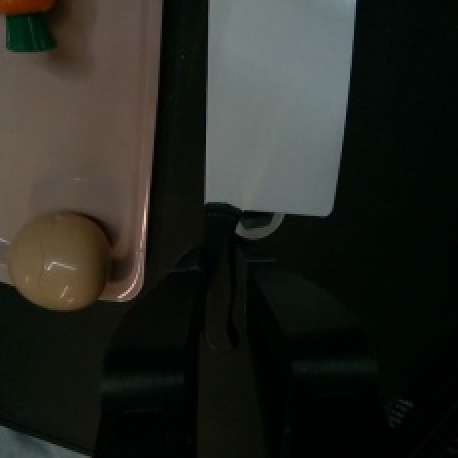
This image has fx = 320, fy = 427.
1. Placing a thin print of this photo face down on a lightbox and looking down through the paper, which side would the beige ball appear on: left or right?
right
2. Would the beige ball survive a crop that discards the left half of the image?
no
